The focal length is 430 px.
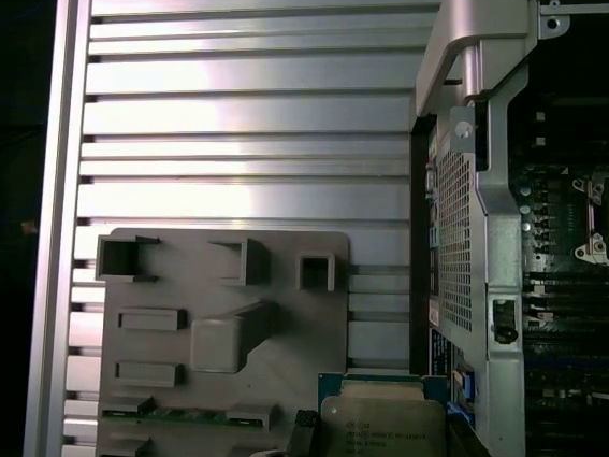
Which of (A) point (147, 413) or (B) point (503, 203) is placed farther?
(A) point (147, 413)

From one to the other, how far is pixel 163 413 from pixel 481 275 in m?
0.290

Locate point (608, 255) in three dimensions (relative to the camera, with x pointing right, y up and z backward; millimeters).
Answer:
(239, -21, -323)

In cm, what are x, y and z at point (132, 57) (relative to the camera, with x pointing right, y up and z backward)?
(-16.6, 16.6, -41.5)

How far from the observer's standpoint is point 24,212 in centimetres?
131.2

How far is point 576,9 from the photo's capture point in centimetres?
20.1

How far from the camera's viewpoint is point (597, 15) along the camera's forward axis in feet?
0.657

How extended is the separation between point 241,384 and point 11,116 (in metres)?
1.399

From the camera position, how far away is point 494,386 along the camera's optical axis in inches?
7.44

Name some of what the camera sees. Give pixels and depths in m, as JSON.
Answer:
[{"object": "small flat silvery-beige square cpu", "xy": [382, 441], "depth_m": 0.128}]

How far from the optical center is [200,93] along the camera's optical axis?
1.318 ft

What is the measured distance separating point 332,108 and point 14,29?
1.477m

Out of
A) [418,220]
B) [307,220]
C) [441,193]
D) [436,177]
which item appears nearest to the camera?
[441,193]

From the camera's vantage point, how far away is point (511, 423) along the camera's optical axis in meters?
0.186

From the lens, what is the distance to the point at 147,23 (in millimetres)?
415

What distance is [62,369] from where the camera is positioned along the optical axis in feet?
1.290

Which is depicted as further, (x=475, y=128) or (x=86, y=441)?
(x=86, y=441)

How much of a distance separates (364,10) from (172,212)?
257mm
